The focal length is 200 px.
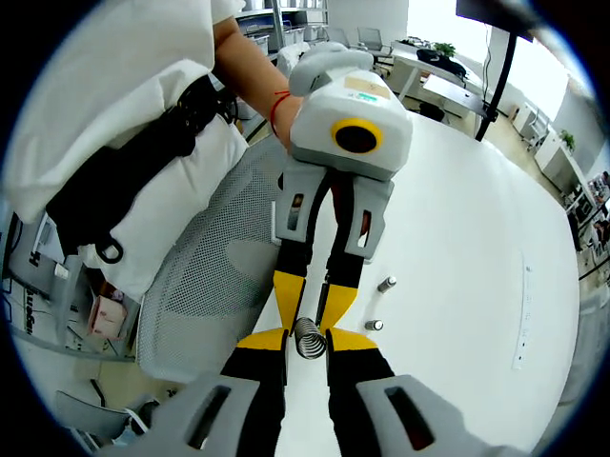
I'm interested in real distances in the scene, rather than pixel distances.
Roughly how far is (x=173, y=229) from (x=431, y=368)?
1.421 ft

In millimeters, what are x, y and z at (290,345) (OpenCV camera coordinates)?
(-28, 172, 287)

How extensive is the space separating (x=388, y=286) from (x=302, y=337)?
0.663 ft

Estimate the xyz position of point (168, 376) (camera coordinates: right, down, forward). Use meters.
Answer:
(-0.193, 0.193, 0.176)

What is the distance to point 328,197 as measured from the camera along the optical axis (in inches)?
15.95

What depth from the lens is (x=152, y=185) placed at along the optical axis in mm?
141

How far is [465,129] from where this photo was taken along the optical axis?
1.758 metres

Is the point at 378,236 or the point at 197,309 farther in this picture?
the point at 197,309

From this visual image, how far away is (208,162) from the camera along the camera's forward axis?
196 mm

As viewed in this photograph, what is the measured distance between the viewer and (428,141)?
48.3 cm

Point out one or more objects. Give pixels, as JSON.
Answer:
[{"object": "mesh chair", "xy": [205, 286]}]

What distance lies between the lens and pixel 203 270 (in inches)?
10.63

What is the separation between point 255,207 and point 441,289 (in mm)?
366

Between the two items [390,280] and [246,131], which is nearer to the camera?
[390,280]

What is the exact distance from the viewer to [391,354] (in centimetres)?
26.5

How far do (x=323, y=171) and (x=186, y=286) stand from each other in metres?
0.245

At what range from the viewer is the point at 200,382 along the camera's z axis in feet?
0.154

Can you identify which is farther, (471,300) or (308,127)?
(471,300)
